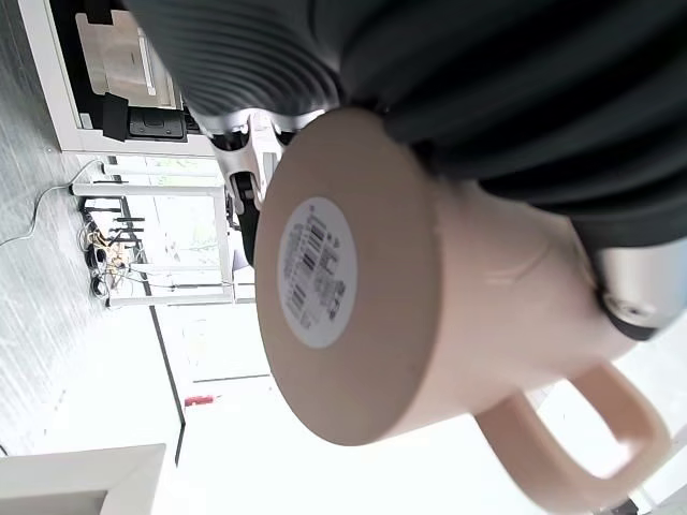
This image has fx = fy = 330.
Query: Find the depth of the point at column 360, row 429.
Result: Approximately 81 millimetres
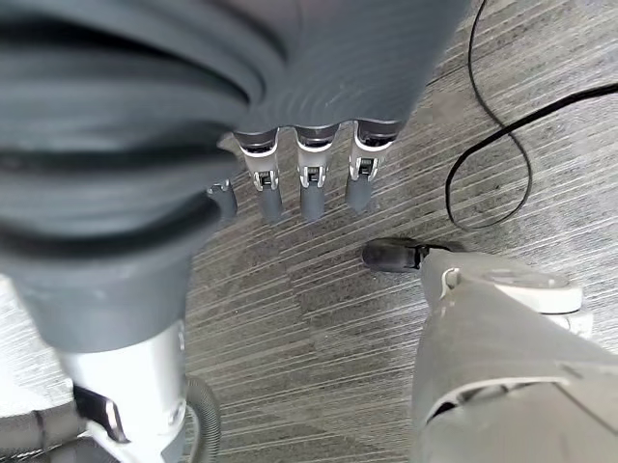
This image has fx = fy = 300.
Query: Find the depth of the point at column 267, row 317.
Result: Approximately 668 millimetres
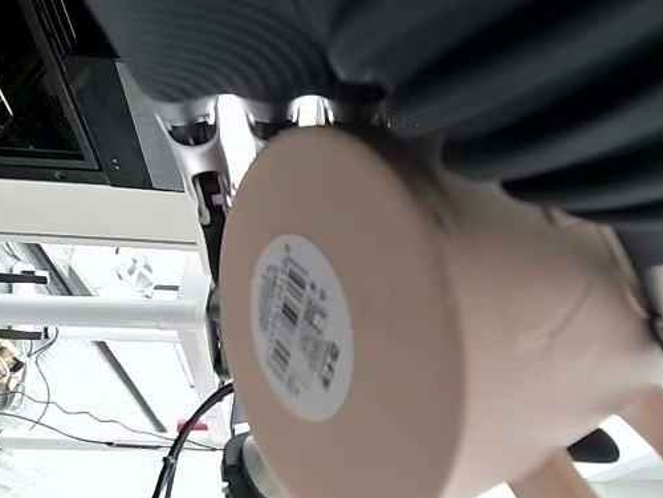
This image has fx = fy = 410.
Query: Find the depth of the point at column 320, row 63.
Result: Approximately 77 millimetres
